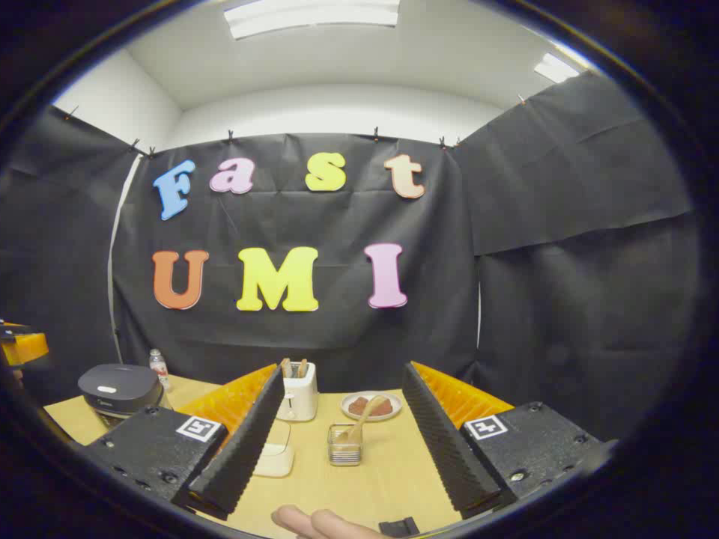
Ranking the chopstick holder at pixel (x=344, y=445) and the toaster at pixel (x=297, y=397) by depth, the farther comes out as the toaster.
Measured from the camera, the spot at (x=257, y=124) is 1070mm away.
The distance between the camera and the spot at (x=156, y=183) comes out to 834mm.
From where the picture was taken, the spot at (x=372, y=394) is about 761mm away.
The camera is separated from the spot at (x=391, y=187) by 1117mm.
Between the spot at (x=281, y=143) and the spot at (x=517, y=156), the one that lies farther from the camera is the spot at (x=281, y=143).
